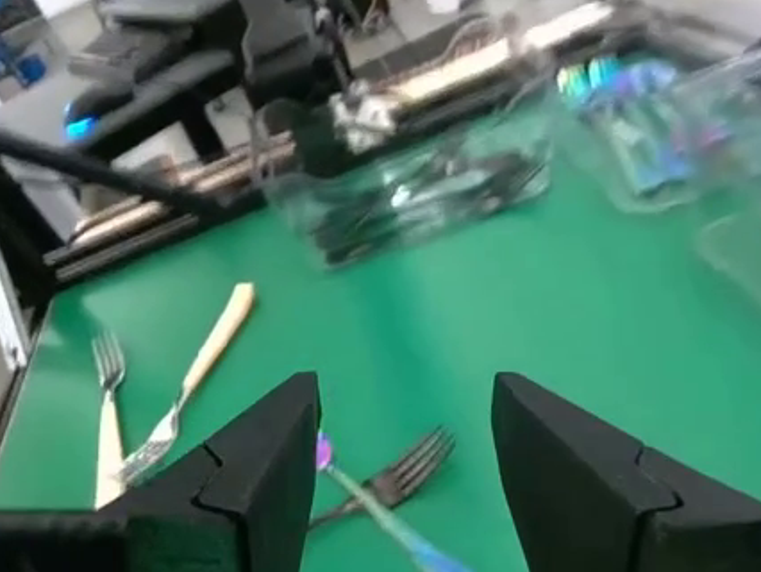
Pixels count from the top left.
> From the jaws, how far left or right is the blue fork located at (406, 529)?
22 mm right.
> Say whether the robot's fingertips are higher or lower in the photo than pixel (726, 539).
Higher.
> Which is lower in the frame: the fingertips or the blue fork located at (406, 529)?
The blue fork located at (406, 529).
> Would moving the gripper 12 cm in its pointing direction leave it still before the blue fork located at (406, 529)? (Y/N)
Y
